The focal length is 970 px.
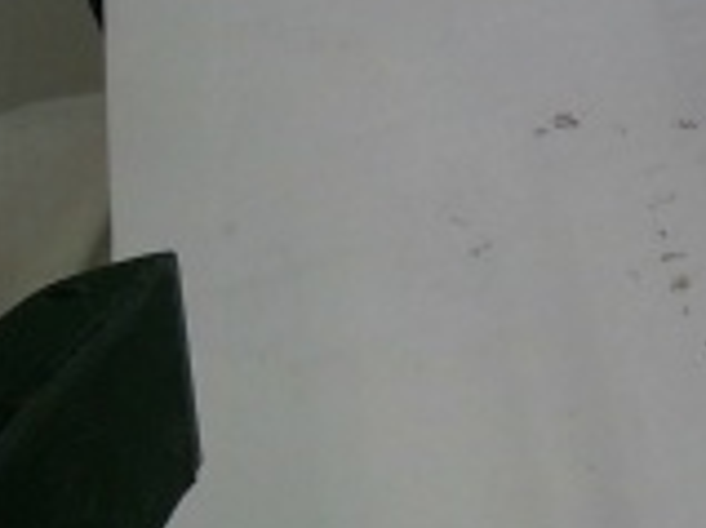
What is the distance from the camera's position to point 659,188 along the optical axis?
321 millimetres

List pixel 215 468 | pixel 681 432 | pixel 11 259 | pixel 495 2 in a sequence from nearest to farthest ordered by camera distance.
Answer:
pixel 681 432, pixel 215 468, pixel 495 2, pixel 11 259

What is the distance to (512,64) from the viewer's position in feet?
1.164

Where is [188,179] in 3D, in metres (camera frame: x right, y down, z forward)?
(-0.056, -0.030, 0.358)

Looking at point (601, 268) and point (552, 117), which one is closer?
point (601, 268)

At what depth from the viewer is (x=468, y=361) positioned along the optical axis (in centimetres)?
30.7

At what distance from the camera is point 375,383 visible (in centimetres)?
31.0

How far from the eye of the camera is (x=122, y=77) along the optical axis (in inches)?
15.14

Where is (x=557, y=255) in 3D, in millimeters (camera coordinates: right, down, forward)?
(68, -3, 317)

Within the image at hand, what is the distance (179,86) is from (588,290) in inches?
6.78

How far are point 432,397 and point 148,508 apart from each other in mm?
220

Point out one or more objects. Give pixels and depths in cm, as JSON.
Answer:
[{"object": "white tabletop", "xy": [499, 370], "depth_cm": 30.4}]

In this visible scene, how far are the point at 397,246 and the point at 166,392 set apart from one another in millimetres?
241

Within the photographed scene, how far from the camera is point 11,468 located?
71 mm

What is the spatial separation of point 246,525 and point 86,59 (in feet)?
3.438

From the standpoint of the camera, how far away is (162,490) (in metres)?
0.092

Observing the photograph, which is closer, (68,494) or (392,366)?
(68,494)

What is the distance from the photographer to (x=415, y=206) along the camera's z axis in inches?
13.23
